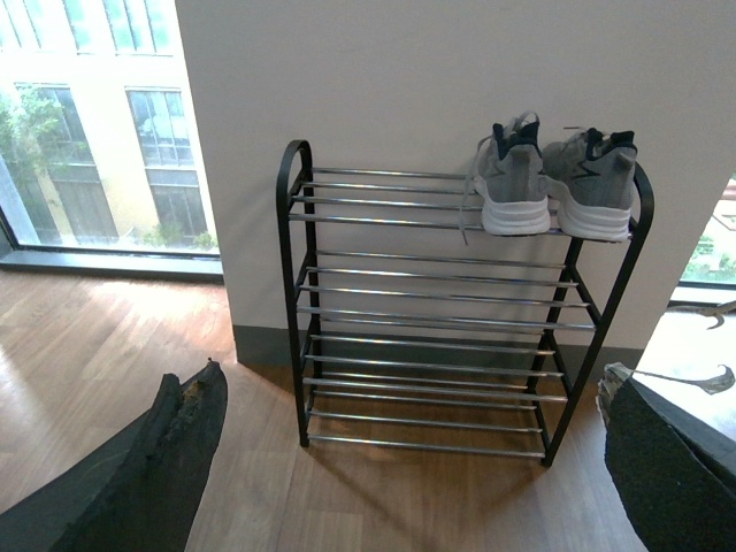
What's the sneaker at x=591, y=166's width? Answer in a sentence. From the image, the width of the sneaker at x=591, y=166 is estimated at 96 mm.
How far is the sneaker at x=591, y=166 from where the picture was taken? Answer in a sentence. The sneaker at x=591, y=166 lies at roughly 530 mm from the camera.
Between the sneaker at x=591, y=166 and the thin rod at x=315, y=413, what's the distance? Answer in a sentence. The real-world distance between the sneaker at x=591, y=166 and the thin rod at x=315, y=413 is approximately 661 mm.
